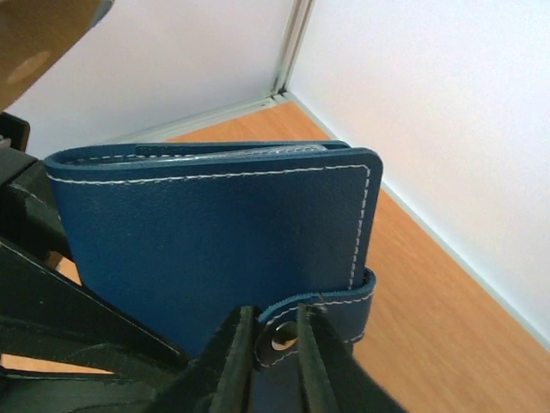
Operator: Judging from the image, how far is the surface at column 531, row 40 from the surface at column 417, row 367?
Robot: approx 0.453 m
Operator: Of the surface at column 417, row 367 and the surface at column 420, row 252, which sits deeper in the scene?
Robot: The surface at column 420, row 252, I'd say.
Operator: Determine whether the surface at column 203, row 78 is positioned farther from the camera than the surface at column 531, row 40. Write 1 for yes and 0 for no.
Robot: 1
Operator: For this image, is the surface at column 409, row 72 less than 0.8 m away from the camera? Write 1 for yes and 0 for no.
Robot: 1
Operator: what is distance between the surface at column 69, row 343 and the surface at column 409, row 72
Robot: About 0.611 m.
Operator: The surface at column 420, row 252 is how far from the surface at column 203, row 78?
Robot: Around 0.515 m, point to point.
